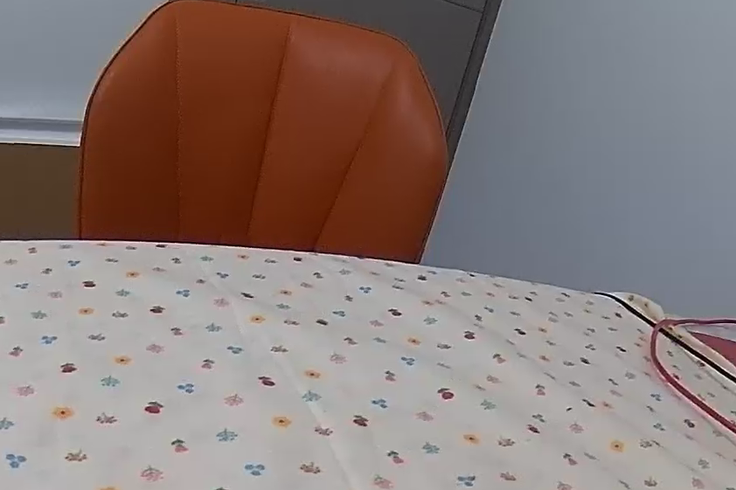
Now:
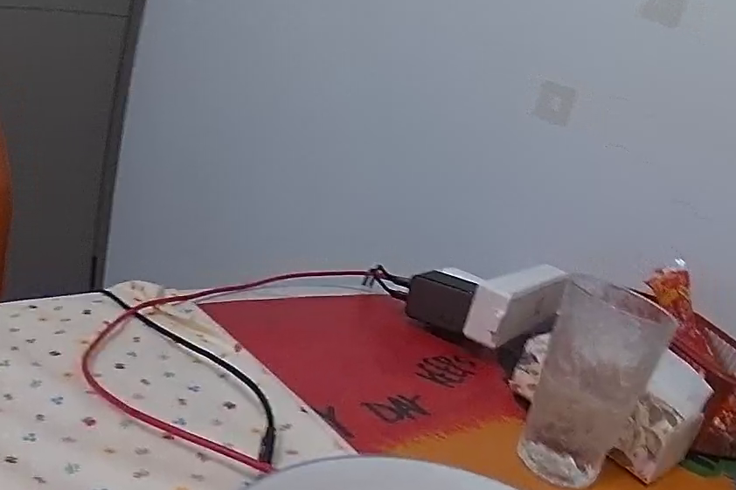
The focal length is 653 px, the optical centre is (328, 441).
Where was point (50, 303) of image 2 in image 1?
[580, 296]
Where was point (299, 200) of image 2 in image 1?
[664, 236]
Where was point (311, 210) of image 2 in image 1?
[676, 248]
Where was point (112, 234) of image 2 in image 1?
[438, 219]
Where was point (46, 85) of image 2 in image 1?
hidden
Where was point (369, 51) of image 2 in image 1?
out of view
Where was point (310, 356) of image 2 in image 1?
out of view
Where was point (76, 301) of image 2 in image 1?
[602, 301]
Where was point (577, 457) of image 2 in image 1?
out of view
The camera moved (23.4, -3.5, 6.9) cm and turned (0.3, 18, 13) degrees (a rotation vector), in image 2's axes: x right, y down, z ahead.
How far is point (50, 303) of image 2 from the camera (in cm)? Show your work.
Match in image 1: (580, 296)
Lens distortion: too large to triangulate
Depth by eye ~ 47.6 cm
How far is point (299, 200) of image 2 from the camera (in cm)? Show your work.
Match in image 1: (664, 236)
Lens distortion: too large to triangulate
Depth by eye ~ 116.0 cm
